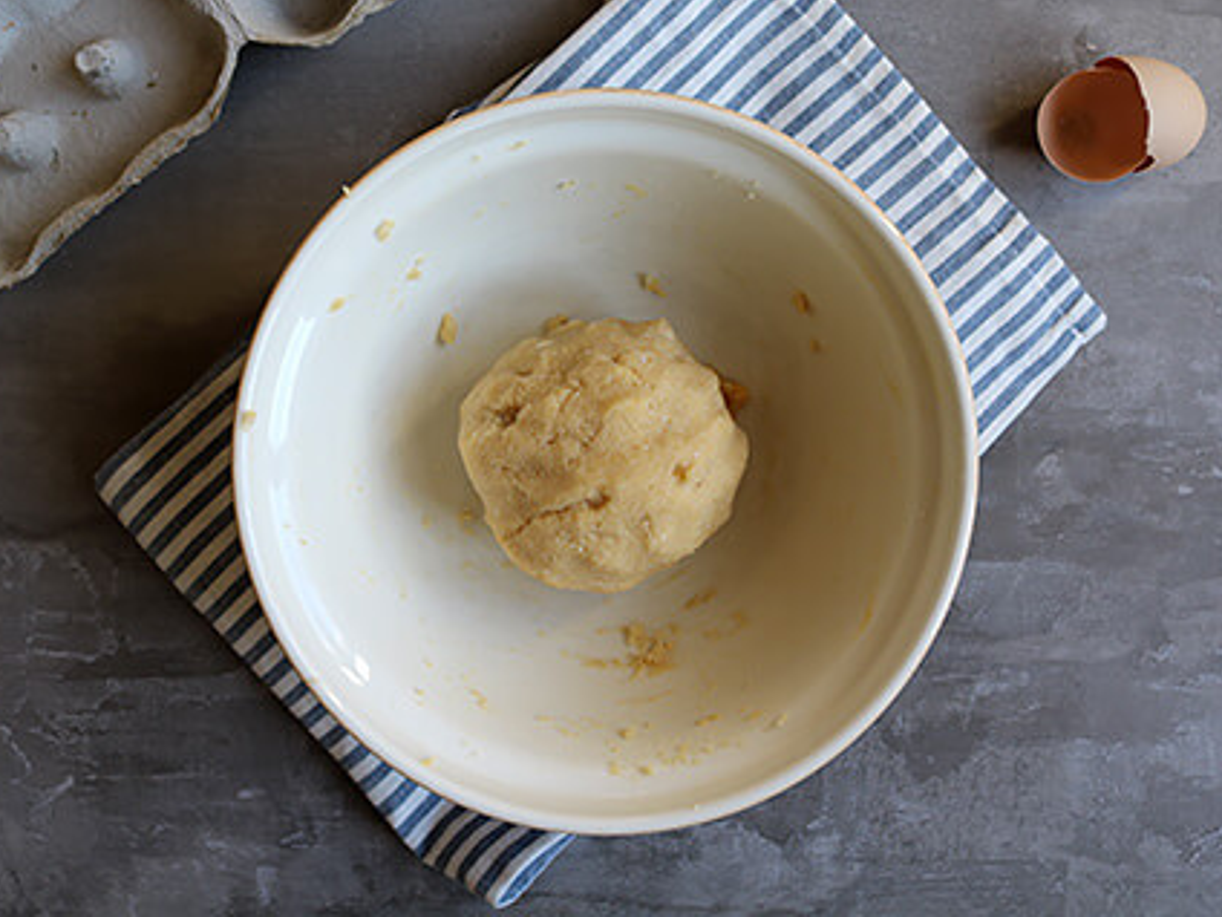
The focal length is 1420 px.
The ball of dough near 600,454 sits 48.5cm from the camera.
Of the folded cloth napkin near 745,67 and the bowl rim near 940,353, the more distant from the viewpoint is the folded cloth napkin.
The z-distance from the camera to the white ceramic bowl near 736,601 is 52.3cm.
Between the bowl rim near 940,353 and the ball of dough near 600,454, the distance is 11.7cm.
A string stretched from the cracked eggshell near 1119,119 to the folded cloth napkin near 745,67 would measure 15.1cm.
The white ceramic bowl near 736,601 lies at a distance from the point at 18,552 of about 29.2cm.
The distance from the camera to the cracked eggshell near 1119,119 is 56.5cm.
